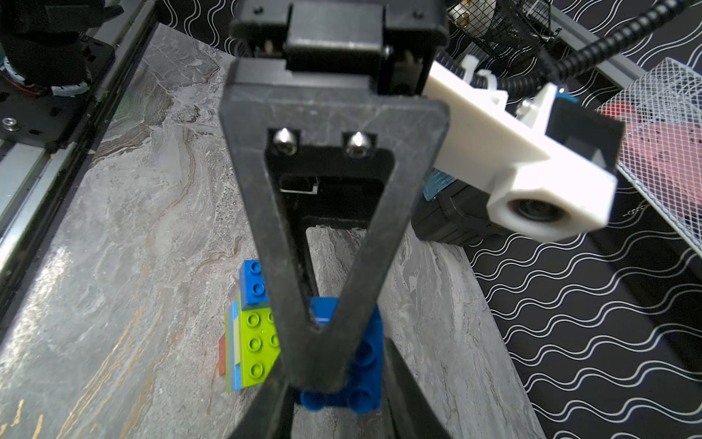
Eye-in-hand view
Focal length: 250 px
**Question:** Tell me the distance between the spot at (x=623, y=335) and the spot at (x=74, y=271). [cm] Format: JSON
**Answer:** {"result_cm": 75.5}

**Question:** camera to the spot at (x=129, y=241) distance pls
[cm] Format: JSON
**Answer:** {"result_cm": 26.8}

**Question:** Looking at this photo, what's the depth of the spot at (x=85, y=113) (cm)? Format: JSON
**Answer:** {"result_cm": 31.2}

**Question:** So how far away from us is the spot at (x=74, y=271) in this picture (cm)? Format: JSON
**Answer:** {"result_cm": 23.3}

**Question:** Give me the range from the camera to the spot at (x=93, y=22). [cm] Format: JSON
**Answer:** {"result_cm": 26.3}

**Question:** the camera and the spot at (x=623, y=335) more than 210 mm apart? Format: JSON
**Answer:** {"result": true}

